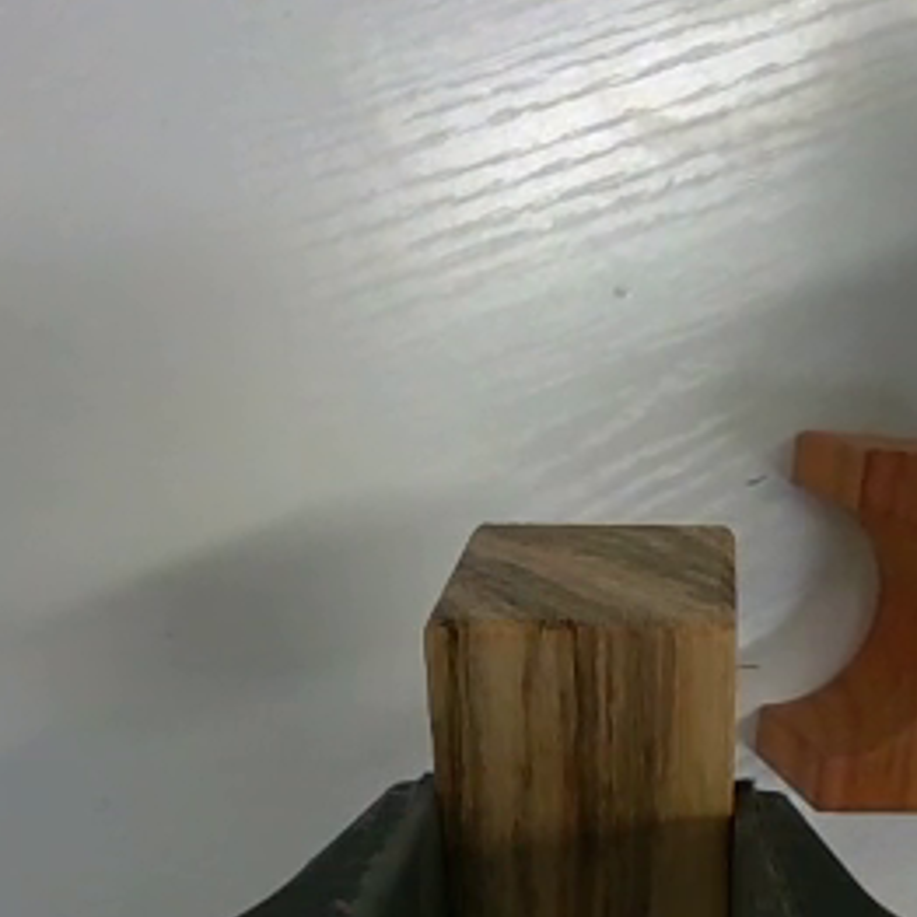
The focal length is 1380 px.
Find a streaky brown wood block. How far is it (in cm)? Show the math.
Location: (579, 638)
Edges: (446, 819), (729, 819)
Size in the image = 729 - 446 = 283 px
Physical size ~ 2.8 cm
Depth = focal length * physical size / size in the image = 1380 * 2.8 / 283 = 13.7 cm
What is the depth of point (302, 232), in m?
0.21
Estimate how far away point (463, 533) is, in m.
0.23
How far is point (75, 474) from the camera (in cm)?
20.6
